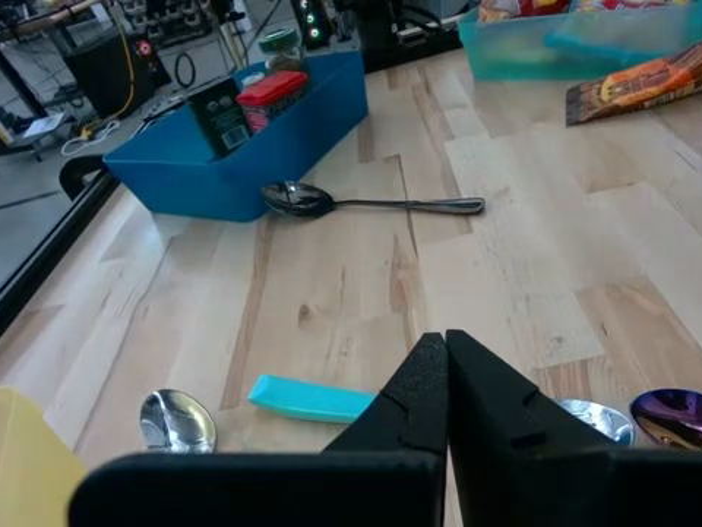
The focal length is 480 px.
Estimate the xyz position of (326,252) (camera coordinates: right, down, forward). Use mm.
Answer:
(-18, -9, 380)

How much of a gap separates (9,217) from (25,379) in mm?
2972

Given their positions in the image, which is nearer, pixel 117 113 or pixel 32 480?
pixel 32 480

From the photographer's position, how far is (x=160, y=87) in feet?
12.529

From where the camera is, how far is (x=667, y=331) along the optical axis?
0.741 feet

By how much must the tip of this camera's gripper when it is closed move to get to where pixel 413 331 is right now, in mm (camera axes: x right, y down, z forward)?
(17, 21, 177)

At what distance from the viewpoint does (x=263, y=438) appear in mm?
257

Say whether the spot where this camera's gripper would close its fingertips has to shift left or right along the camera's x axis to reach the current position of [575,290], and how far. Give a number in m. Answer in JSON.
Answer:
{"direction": "right", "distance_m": 0.112}

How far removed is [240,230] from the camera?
1.471 feet

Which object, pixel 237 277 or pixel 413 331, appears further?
pixel 237 277

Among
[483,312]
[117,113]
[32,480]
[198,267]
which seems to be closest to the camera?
[32,480]

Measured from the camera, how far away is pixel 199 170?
0.424 metres

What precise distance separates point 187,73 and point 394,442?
446.7 cm

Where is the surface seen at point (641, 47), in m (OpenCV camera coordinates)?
(0.291, -0.217, 0.446)

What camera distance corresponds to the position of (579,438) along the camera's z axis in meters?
0.057

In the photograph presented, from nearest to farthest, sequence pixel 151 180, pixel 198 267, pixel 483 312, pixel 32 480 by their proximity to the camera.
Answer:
pixel 32 480
pixel 483 312
pixel 198 267
pixel 151 180

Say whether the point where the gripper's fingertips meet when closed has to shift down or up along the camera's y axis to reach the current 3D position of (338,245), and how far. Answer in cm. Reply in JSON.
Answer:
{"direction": "up", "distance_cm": 3.5}

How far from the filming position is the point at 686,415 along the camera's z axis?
18.2 centimetres

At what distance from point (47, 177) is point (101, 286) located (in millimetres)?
3204

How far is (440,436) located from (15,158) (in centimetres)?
438.0

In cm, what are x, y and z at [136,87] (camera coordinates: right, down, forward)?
(-154.6, -128.1, 360.0)

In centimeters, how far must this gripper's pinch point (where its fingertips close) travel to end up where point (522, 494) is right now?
5.5

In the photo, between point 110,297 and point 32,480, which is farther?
point 110,297

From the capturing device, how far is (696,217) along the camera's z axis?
0.935ft

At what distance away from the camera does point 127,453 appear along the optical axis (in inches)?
11.09

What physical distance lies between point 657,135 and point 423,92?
29.3cm

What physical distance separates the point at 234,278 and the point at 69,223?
0.875 feet
